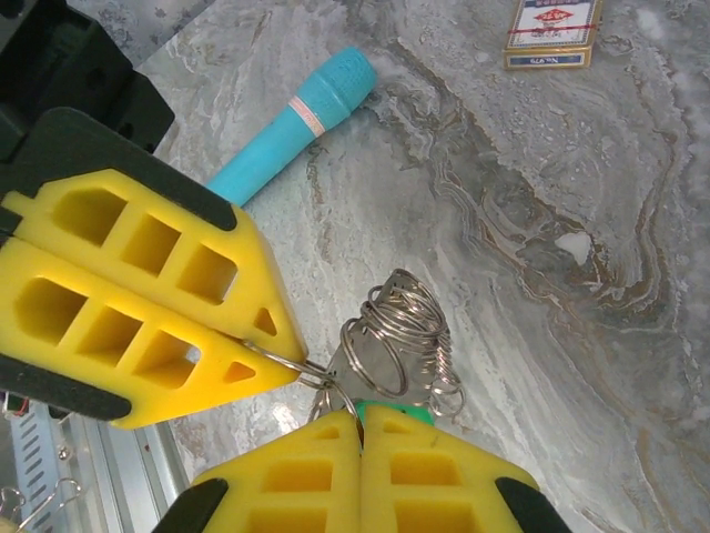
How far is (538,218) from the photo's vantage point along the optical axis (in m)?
0.275

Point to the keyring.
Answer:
(394, 333)

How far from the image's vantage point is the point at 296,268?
1.078 ft

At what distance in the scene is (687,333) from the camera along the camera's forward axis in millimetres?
222

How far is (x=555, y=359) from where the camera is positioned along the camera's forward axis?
0.240m

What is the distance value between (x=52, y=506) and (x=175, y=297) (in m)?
0.347

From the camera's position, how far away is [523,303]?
0.258 metres

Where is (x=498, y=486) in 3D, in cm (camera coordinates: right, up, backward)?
(2.0, -3.1, -6.1)

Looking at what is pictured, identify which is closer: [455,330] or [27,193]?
[27,193]

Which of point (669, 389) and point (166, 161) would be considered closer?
point (669, 389)

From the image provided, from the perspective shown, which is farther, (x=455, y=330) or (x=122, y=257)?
(x=455, y=330)

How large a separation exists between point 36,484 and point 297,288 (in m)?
0.260

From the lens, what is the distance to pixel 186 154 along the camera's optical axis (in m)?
0.434

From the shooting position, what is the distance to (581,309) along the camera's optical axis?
0.803 ft

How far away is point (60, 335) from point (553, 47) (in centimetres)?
33.8

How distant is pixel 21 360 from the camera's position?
0.078m

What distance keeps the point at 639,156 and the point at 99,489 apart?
0.435 m

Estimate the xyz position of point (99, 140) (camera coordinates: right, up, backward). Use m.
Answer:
(-0.049, 0.024, -0.082)
